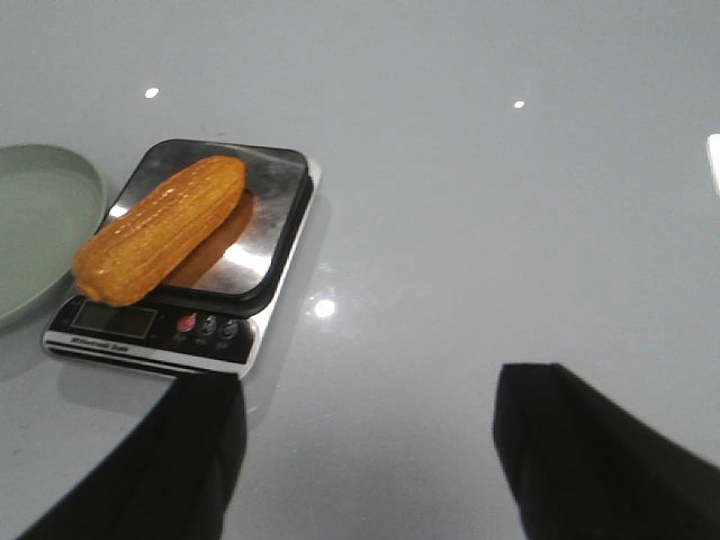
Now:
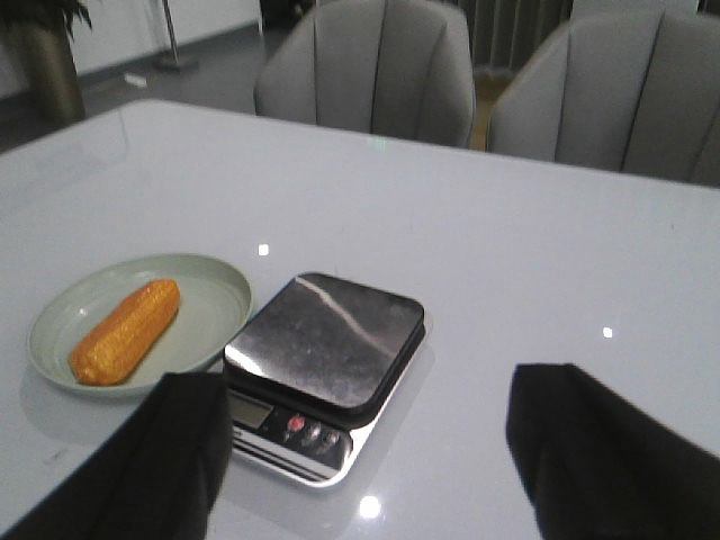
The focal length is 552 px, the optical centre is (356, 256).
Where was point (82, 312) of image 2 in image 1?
out of view
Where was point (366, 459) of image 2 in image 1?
[273, 339]
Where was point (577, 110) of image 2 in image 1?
out of view
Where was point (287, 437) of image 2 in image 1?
[179, 340]
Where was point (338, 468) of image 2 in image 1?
[244, 361]
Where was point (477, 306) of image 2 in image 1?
[367, 138]
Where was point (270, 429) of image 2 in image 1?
[159, 336]
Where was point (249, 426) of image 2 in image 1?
[134, 339]
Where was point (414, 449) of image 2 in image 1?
[323, 315]
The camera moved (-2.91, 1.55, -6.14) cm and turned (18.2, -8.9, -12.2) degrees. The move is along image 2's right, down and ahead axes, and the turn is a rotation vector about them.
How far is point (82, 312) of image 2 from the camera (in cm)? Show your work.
In image 1: out of view, so can't triangulate
Depth ≈ 54.8 cm
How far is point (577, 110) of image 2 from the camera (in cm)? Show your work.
In image 1: out of view, so can't triangulate
Depth ≈ 107.1 cm
